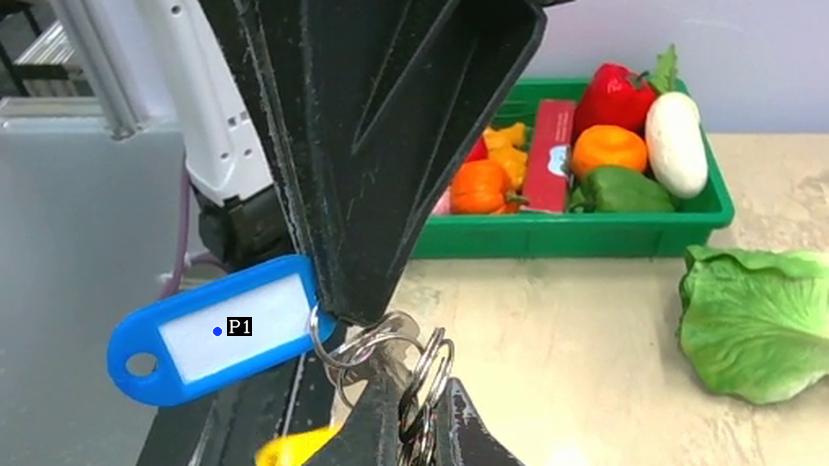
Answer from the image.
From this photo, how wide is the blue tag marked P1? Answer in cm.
2.2
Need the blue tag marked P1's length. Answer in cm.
4.3
